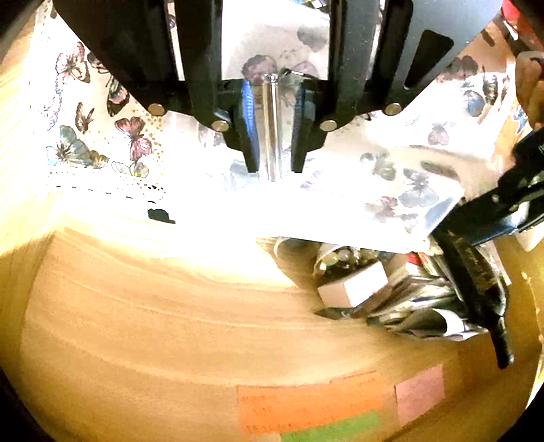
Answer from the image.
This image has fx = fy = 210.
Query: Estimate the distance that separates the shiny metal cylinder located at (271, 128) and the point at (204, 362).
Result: About 25.0 centimeters, straight-line.
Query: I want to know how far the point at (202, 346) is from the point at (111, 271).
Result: Around 15.4 centimeters, point to point.
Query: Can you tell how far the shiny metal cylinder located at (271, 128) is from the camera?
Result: The shiny metal cylinder located at (271, 128) sits about 17.0 centimeters away.
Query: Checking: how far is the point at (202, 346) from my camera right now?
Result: It's about 19.5 centimeters away.
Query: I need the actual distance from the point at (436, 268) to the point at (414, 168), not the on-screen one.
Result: ~15.1 centimeters
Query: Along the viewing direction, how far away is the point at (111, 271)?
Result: The point at (111, 271) sits about 20.7 centimeters away.
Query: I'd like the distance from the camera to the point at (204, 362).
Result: Maybe 18.2 centimeters.
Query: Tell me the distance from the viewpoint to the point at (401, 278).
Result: It's about 23.6 centimeters away.
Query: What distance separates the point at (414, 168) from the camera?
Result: The depth is 21.1 centimeters.
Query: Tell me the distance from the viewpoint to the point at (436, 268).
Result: I'd estimate 23.5 centimeters.
